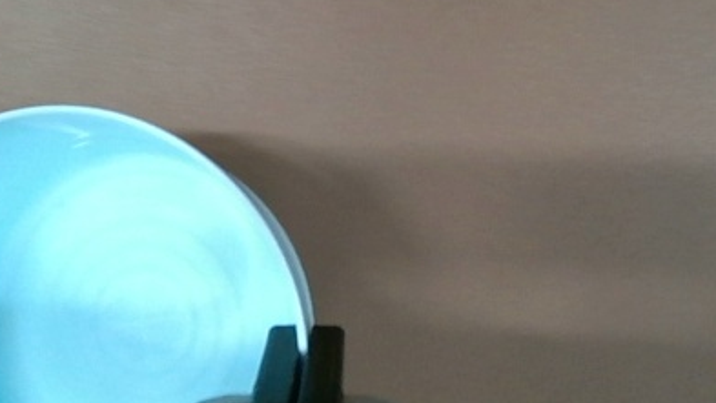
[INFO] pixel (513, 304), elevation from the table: 0.0 cm.
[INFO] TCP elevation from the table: 3.6 cm.
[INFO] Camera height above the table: 19.9 cm.
